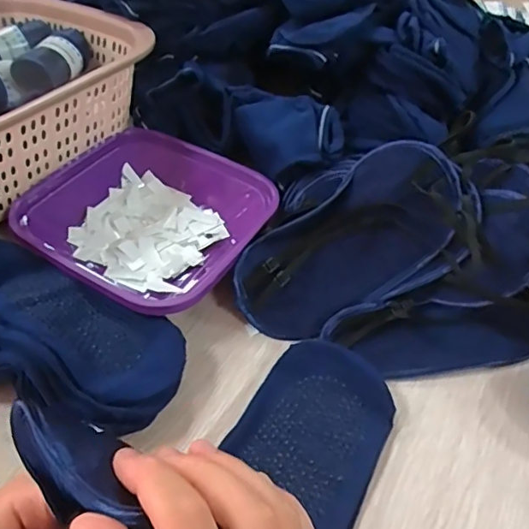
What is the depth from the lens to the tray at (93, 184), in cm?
46.3
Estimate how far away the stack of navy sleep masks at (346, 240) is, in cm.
39.9
